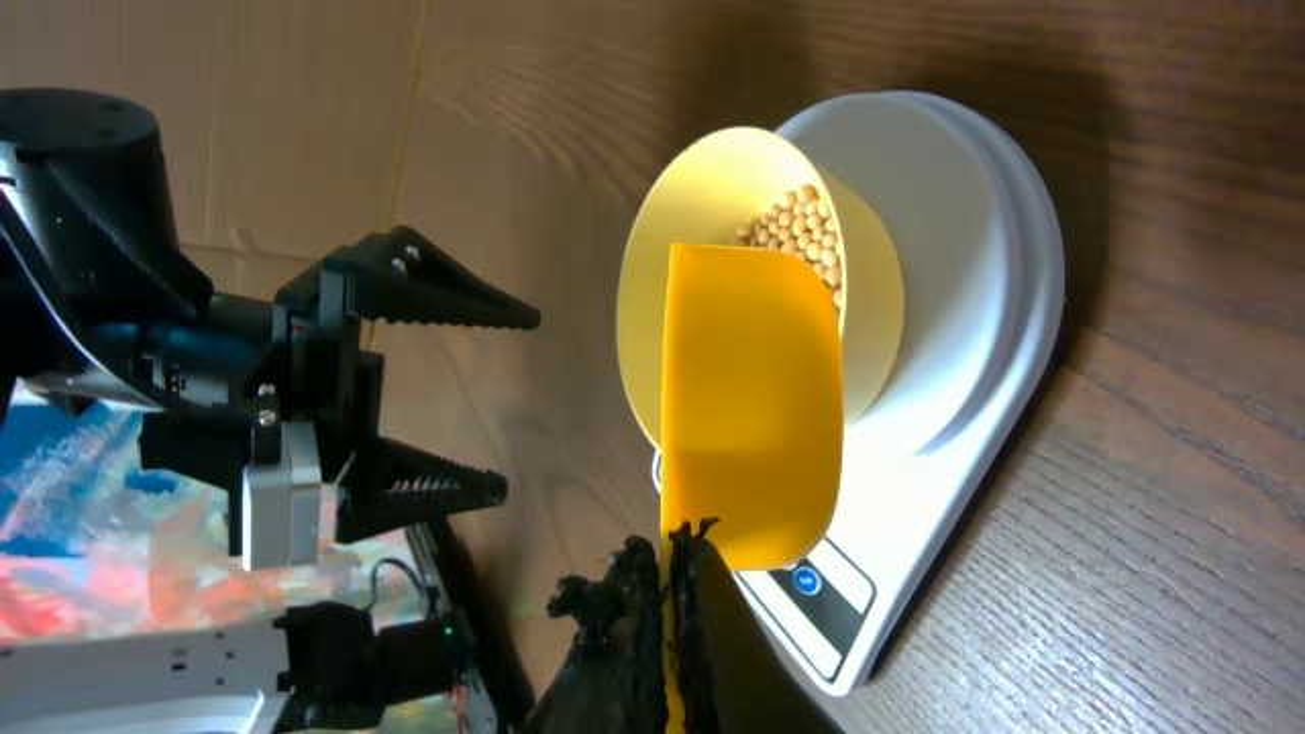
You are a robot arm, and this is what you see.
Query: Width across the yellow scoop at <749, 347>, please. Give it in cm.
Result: Around 3.2 centimeters
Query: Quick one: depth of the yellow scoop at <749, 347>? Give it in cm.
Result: Around 11.6 centimeters
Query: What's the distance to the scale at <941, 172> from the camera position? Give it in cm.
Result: Around 20.9 centimeters
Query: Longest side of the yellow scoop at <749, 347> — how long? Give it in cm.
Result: Around 5.8 centimeters
